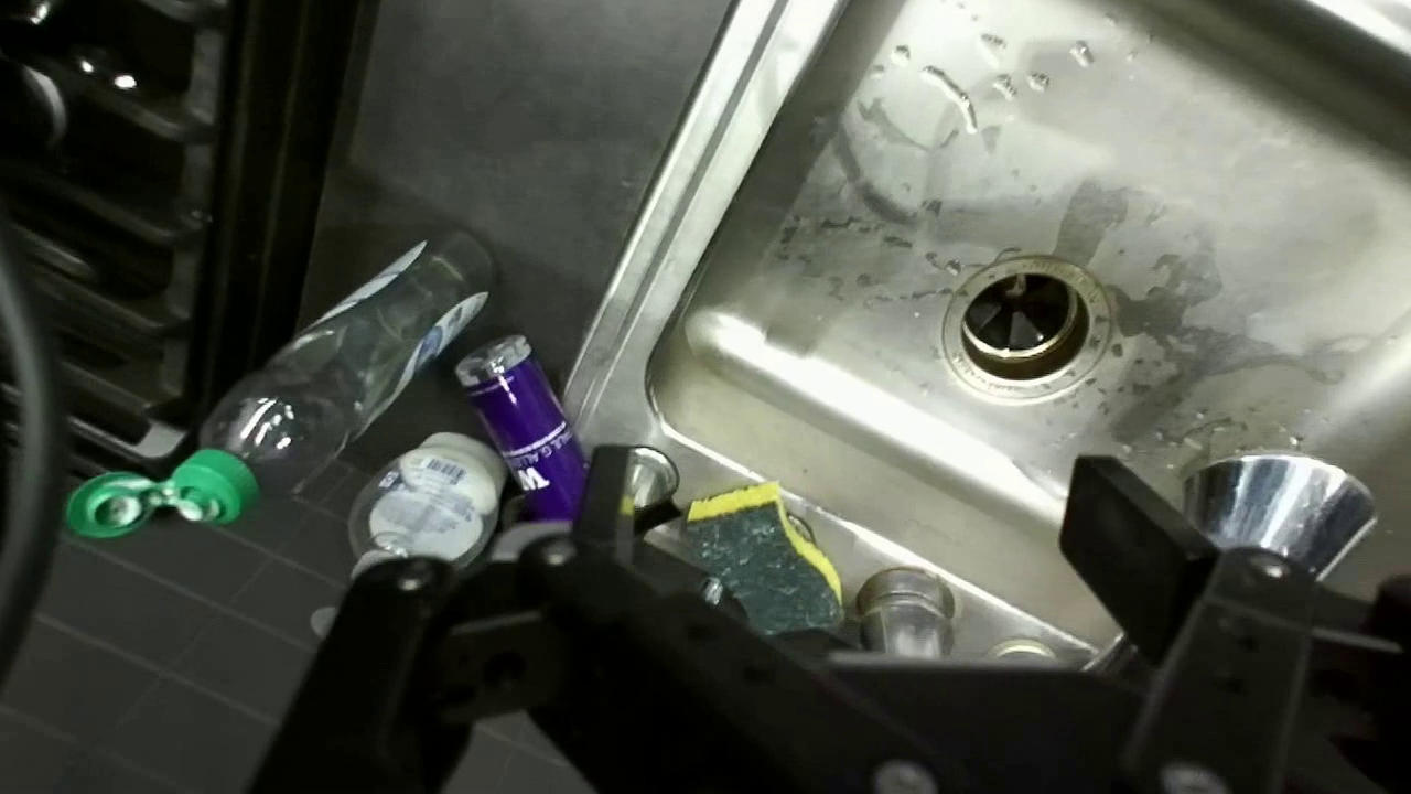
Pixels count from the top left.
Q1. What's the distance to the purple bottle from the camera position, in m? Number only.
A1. 0.482

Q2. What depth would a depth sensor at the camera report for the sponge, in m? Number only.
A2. 0.529

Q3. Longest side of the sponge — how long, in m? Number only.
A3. 0.111

